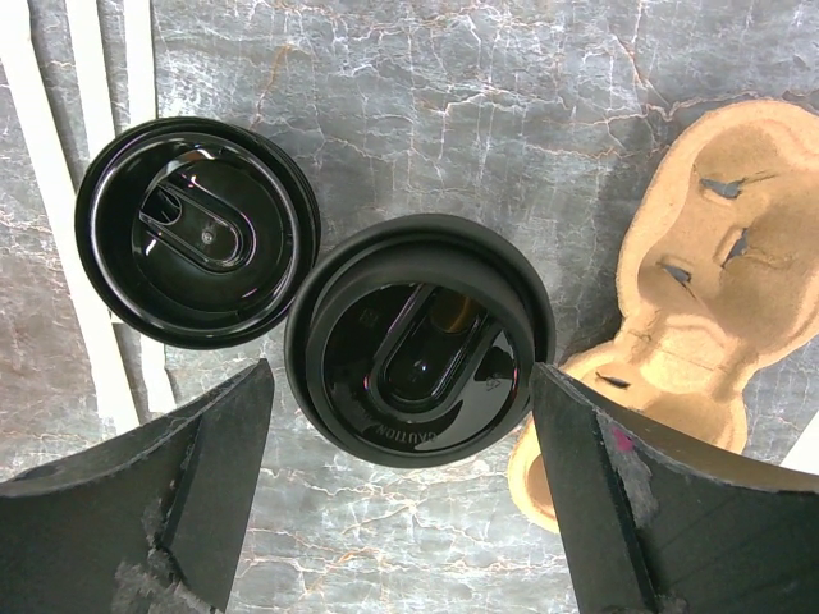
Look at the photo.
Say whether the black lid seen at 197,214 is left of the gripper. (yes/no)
yes
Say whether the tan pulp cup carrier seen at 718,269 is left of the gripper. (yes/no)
no
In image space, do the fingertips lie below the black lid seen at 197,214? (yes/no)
yes
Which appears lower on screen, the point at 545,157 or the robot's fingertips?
the robot's fingertips
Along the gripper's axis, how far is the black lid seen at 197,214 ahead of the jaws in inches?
~3.2 inches
